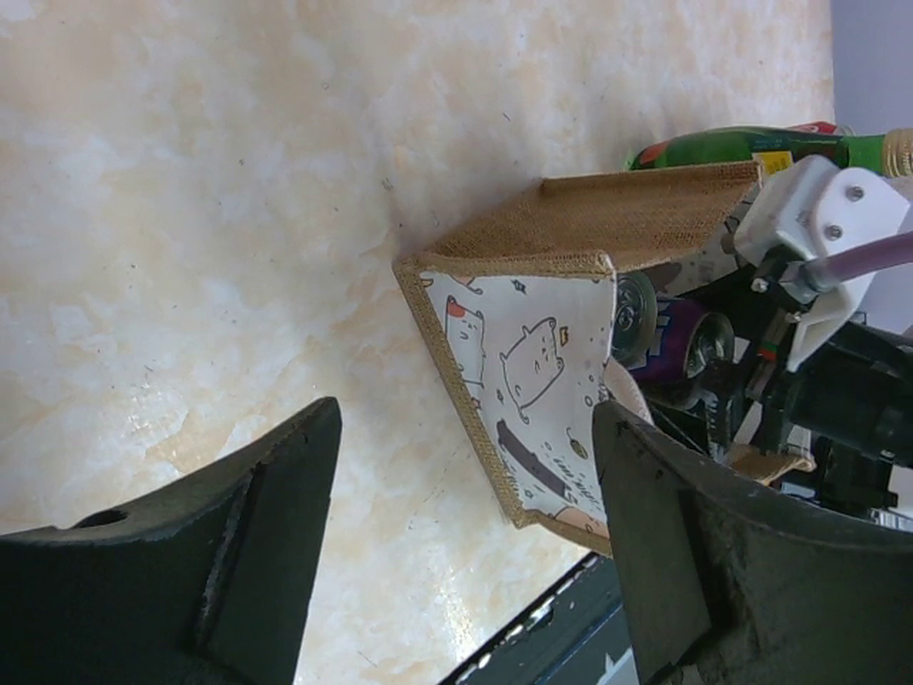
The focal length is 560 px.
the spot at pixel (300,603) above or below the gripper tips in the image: below
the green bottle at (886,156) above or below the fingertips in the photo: above
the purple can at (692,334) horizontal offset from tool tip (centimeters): right 12.5
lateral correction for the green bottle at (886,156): right
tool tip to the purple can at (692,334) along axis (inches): 4.8
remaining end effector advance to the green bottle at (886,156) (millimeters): 216
